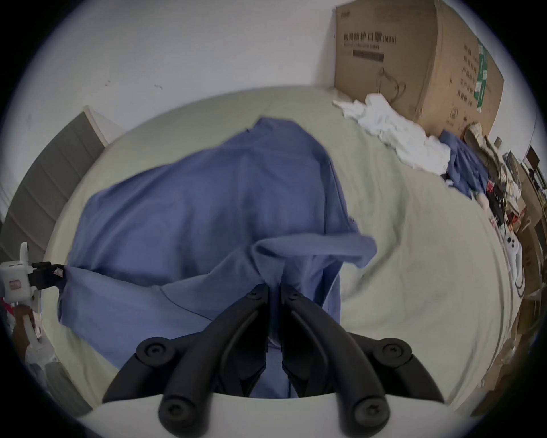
(1) Is the distance from the camera to the spot at pixel 380,201 smaller than the distance from the camera to the spot at pixel 362,106? Yes or no?
Solution: Yes
(2) What's the distance to the spot at pixel 190,123 from the camera position?
Solution: ~41.2 centimetres
(3) What is the distance between the spot at pixel 161,176 and the spot at pixel 190,123, measured point to point?
Solution: ~29.3 centimetres
(4) closer to camera: the spot at pixel 254,84 or the spot at pixel 200,217?
Solution: The spot at pixel 200,217
